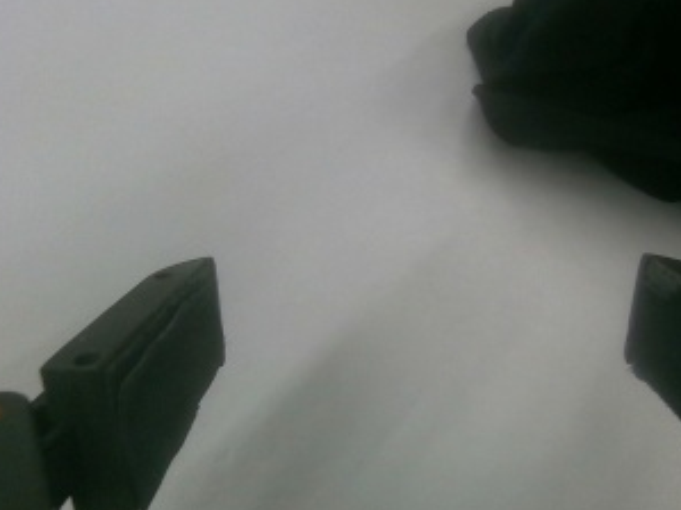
What distance separates the point at x=581, y=499 from the camera?
=> About 12.9 centimeters from the camera.
What distance separates the point at x=335, y=231 from the camera?
=> About 16.9 centimeters from the camera.
What distance separates the point at x=251, y=155 from the camera?
=> About 18.4 centimeters from the camera.
What distance separates the point at x=60, y=315 from the camera?
=> About 14.8 centimeters from the camera.
What distance separates the point at x=340, y=299 from the camera?
=> About 15.6 centimeters from the camera.
